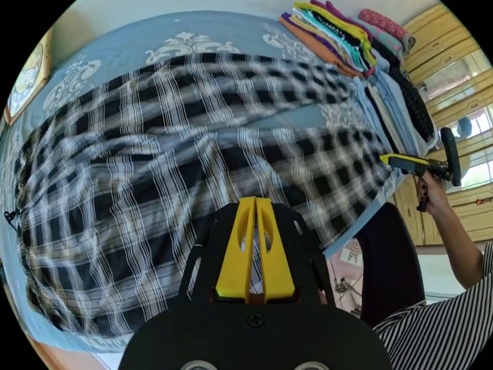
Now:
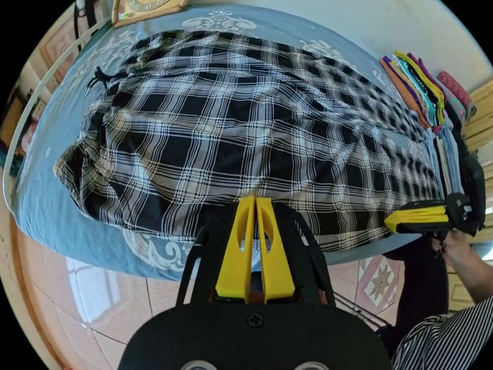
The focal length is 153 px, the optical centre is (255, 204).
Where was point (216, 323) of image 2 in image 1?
on the gripper
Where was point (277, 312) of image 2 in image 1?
on the gripper
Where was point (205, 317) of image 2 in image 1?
on the gripper
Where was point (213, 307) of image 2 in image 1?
on the gripper
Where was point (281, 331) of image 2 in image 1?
on the gripper
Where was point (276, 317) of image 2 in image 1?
on the gripper
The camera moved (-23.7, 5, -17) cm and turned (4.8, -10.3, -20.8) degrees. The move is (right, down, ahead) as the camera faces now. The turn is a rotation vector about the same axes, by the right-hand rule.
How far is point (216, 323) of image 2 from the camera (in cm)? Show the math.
Same point in image 1: it moves with the camera, so can't triangulate
Depth: about 4.6 cm
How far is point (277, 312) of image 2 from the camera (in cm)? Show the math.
Same point in image 1: it moves with the camera, so can't triangulate
Depth: about 4.9 cm
